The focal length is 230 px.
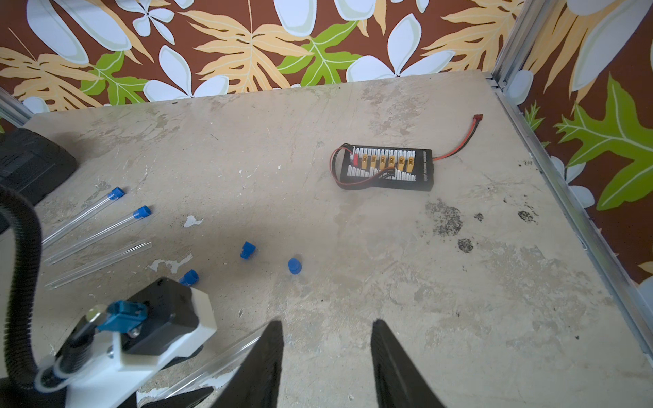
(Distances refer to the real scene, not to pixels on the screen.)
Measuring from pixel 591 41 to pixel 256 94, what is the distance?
0.590 meters

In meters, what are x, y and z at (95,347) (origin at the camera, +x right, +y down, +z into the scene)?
(-0.127, 0.075, 0.126)

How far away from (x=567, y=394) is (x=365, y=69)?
0.557 meters

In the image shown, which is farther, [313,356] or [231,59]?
[231,59]

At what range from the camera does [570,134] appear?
374mm

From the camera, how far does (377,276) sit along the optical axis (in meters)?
0.292

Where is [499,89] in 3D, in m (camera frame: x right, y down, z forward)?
(0.345, -0.209, 0.452)

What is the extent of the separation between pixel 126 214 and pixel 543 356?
601 millimetres

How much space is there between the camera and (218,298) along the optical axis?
0.988ft

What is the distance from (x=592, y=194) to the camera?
0.343 metres

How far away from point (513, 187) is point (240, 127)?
1.604 feet

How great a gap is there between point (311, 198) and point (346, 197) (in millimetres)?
57

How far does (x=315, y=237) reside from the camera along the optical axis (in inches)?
13.00

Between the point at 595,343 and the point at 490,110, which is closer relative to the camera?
the point at 595,343

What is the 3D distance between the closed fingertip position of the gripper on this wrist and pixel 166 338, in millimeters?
104

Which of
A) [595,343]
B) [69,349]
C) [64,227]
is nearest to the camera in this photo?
[69,349]

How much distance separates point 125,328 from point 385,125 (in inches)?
16.87

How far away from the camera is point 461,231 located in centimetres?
30.9

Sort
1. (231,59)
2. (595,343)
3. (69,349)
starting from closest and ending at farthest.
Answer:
(69,349)
(595,343)
(231,59)

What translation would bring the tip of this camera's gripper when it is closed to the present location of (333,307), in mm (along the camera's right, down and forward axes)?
(9, 68, 185)

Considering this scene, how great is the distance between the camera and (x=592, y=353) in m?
0.230

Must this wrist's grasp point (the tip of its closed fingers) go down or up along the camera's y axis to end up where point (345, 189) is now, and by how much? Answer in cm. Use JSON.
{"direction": "up", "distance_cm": 7.1}

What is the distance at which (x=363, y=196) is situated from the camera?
35.6 cm

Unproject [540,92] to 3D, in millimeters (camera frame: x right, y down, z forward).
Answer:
(406, -195, 430)

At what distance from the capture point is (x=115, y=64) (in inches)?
20.26

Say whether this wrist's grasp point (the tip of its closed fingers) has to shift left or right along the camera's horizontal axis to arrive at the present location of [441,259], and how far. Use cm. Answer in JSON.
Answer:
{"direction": "right", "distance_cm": 14.9}
